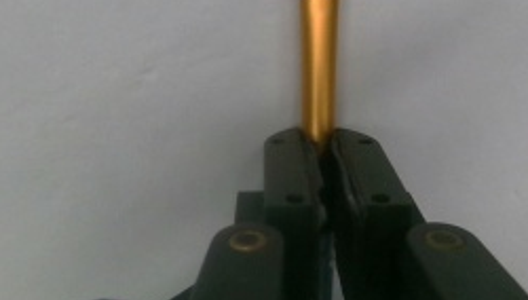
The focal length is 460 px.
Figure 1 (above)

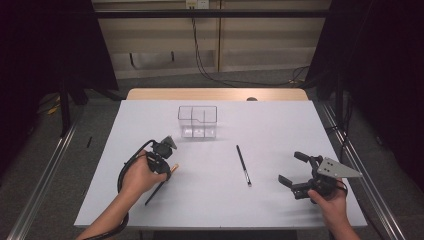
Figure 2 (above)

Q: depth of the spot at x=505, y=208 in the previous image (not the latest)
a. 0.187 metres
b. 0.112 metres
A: b
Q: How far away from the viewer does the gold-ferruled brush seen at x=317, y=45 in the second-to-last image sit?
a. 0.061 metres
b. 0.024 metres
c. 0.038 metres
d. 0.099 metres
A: d
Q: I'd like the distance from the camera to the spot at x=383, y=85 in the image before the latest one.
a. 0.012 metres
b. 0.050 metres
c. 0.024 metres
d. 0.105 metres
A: d
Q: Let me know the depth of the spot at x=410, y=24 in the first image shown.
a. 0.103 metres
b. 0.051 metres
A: a
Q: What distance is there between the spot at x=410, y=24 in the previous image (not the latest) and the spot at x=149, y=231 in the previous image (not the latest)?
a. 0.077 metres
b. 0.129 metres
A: a
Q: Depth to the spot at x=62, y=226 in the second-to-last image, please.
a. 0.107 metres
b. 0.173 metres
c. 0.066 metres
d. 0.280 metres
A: a
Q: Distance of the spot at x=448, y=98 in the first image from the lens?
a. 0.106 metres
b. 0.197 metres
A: a
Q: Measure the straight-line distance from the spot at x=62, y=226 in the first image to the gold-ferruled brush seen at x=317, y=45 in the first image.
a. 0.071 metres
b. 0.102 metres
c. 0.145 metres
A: a
